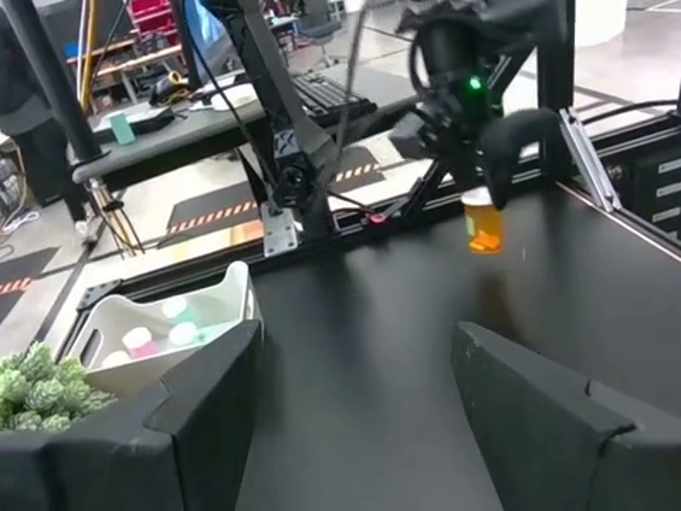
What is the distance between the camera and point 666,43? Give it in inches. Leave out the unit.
130.0
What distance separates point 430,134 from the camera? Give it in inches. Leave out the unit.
17.5
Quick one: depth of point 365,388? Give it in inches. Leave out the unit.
17.4
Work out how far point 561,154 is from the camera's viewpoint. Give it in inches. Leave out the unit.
25.5
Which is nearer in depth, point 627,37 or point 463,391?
point 463,391
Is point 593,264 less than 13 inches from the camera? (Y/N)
N
